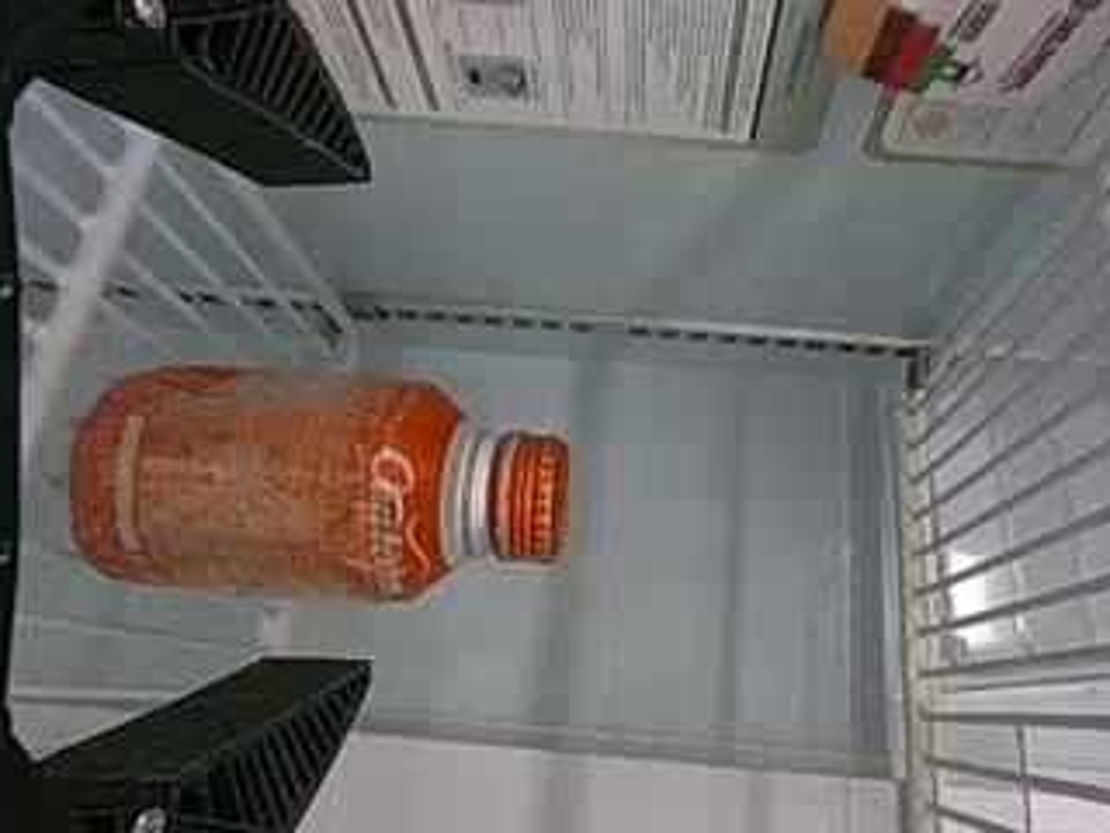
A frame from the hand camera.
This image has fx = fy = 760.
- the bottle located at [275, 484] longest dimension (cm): 13.0
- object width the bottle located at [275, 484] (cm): 6.2
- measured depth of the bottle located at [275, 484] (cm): 19.3
